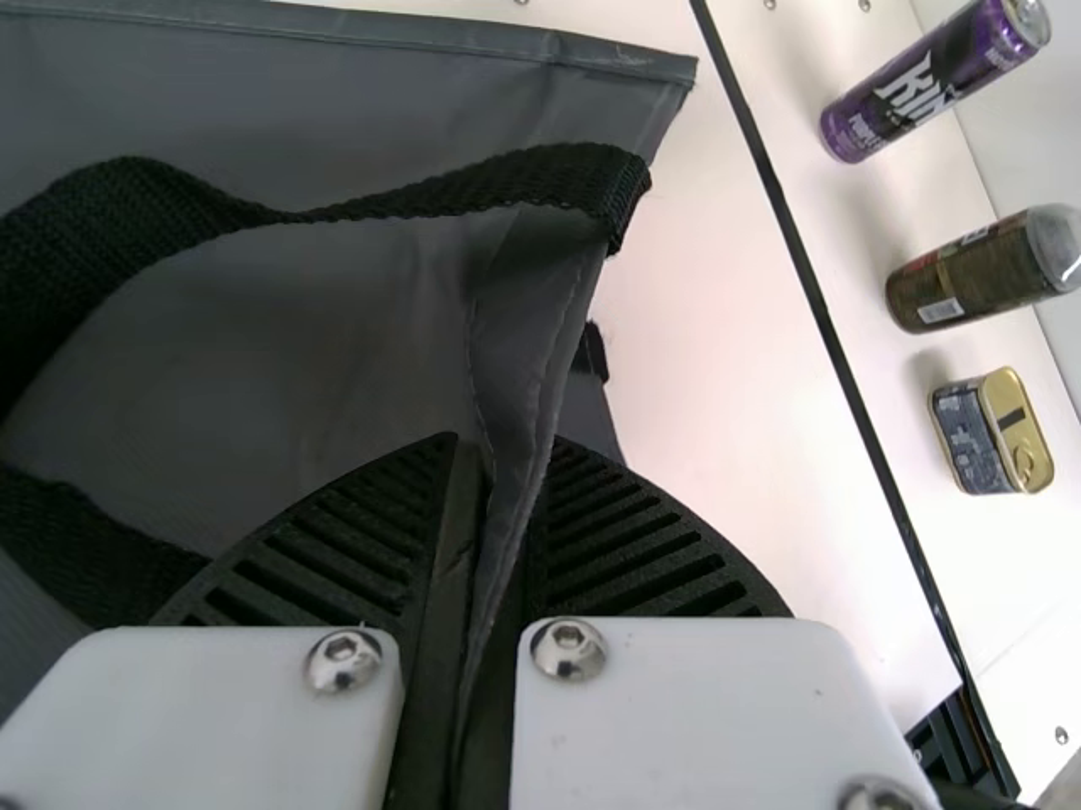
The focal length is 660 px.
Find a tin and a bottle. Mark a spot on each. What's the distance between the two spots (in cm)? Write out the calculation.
Tin: pixel (985, 421), depth ≈ 52.7 cm
Bottle: pixel (1019, 262), depth ≈ 47.5 cm
Gap in the image plane ≈ 11.8 cm
Depth gap = 52.7 − 47.5 = 5.2 cm
Straight-line distance = √(gap in the image plane² + depth gap²) = √(11.8² + 5.2²) = 12.9 cm
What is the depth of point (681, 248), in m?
0.476
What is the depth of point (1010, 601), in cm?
55.9
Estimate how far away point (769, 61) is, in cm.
56.6
